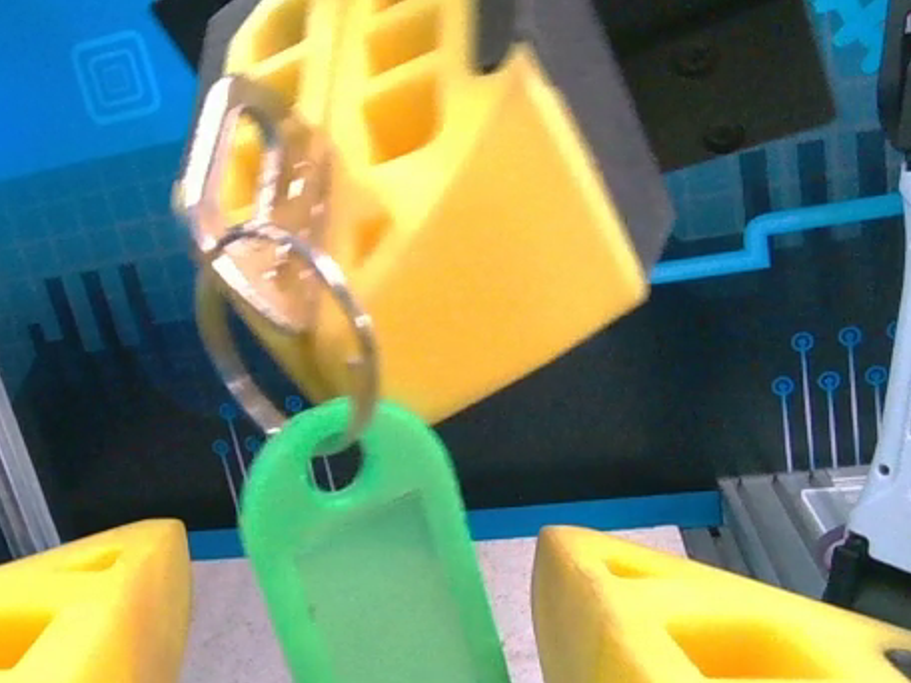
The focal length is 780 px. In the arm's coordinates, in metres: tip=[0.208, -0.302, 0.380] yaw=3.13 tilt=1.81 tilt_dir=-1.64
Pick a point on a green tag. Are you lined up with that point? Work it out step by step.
Green tag: at (384, 596)
Spot straight below the gripper: (358, 568)
Error right in the picture ≈ 0.004 m
Error up in the picture ≈ -0.014 m
Picture right, in the arm's axes = (cos(yaw), sin(yaw)) = (cos(3.13), sin(3.13)) = (-1.000, 0.012)
Picture up, in the arm's axes = (-sin(yaw), cos(yaw)) = (-0.012, -1.000)
Move = error right × picture right + error up × picture up = 0.004 × (-1.000, 0.012) + (-0.014) × (-0.012, -1.000) = (-0.004, 0.014) m
Goal = tip + move = (0.208, -0.302) + (-0.004, 0.014) = (0.204, -0.288) m
Length of the move = √((-0.004)² + 0.014²) = 0.015 m
Lined up (within 0.02 m)? 0.015 < 0.02, so yes
